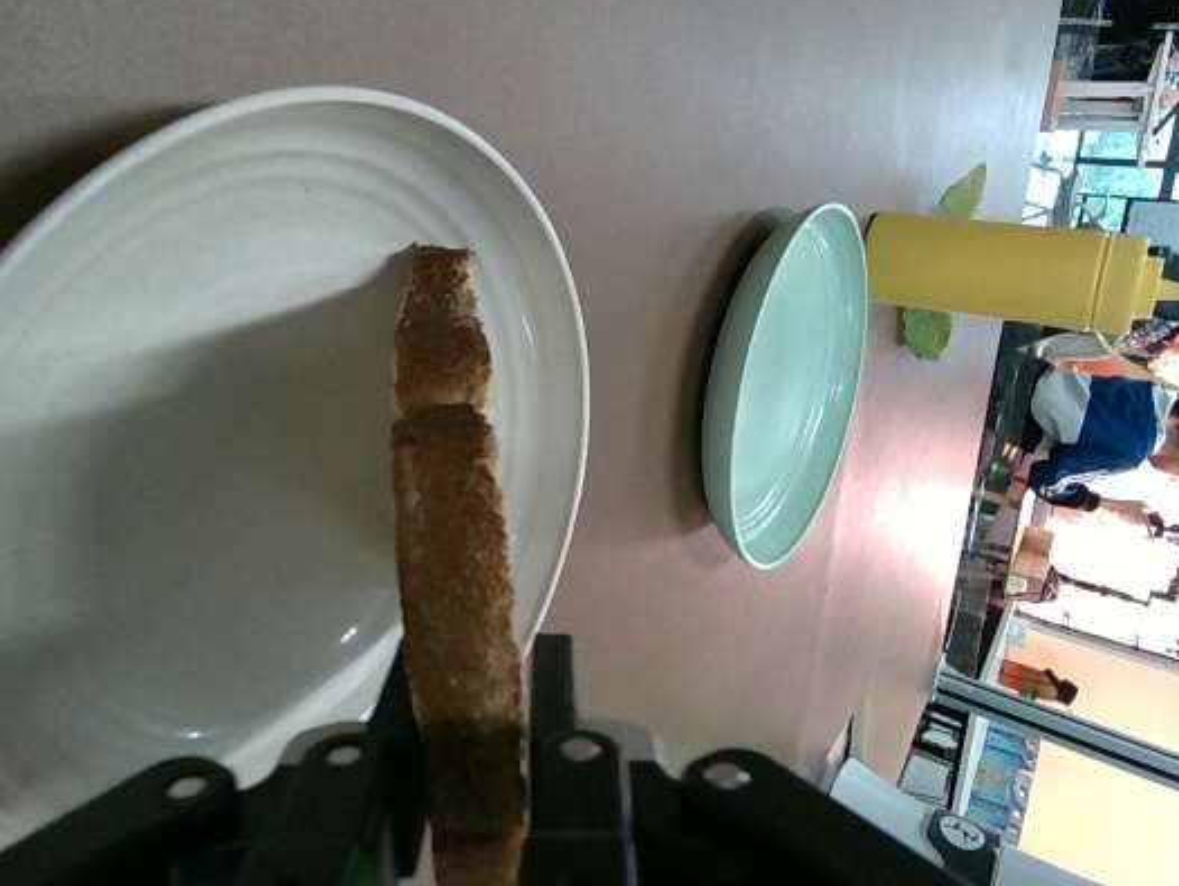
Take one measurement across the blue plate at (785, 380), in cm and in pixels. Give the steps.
Real span ≈ 18.9 cm
Edge pixels: (743, 557), (824, 205)
Apparent span = sqrt((824 - 743)^2 + (557 - 205)^2) = 361 px
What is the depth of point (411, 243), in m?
0.229
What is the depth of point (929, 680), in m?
1.324
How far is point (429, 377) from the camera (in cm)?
14.9
